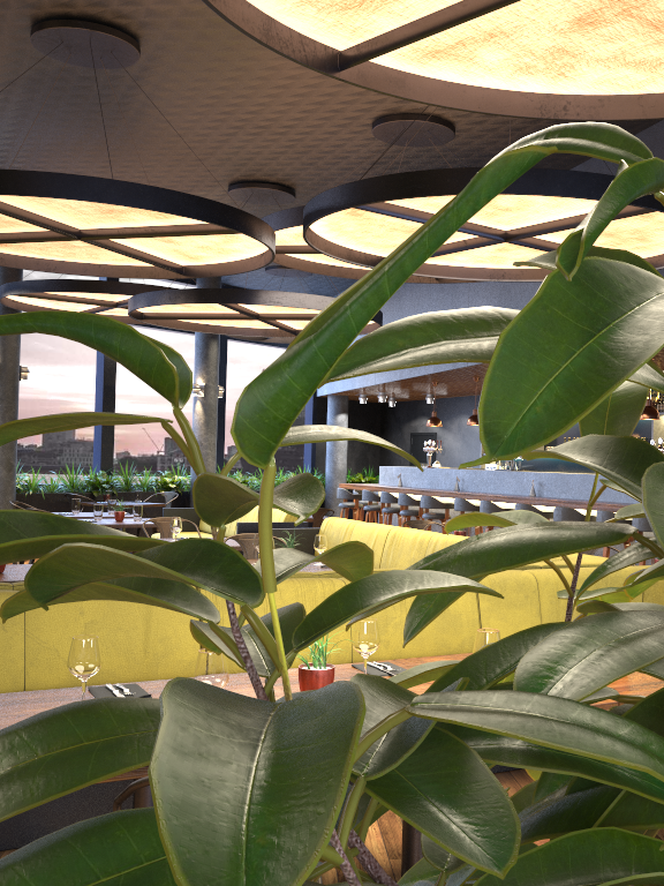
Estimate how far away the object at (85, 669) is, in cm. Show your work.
Edge pixels: (82, 635), (82, 699)
Real size: about 18.6 cm
Apparent size = 699 - 635 = 64 px
Focal length: about 1020 px
Depth = focal length * real size / apparent size = 1020 * 18.6 / 64 = 296.4 cm
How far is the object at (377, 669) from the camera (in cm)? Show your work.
Edge pixels: (352, 663), (401, 671)
Real size: about 17.7 cm
Apparent size = sqrt((401 - 352)^2 + (671 - 663)^2) = 50 px
Depth = focal length * real size / apparent size = 1020 * 17.7 / 50 = 361.1 cm
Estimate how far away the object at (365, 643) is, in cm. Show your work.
Edge pixels: (358, 621), (367, 673)
Real size: about 17.9 cm
Apparent size = sqrt((367 - 358)^2 + (673 - 621)^2) = 53 px
Depth = focal length * real size / apparent size = 1020 * 17.9 / 53 = 344.5 cm
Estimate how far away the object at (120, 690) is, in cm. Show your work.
Edge pixels: (87, 691), (145, 690)
Real size: about 17.8 cm
Apparent size = sqrt((145 - 87)^2 + (691 - 690)^2) = 58 px
Depth = focal length * real size / apparent size = 1020 * 17.8 / 58 = 313.0 cm
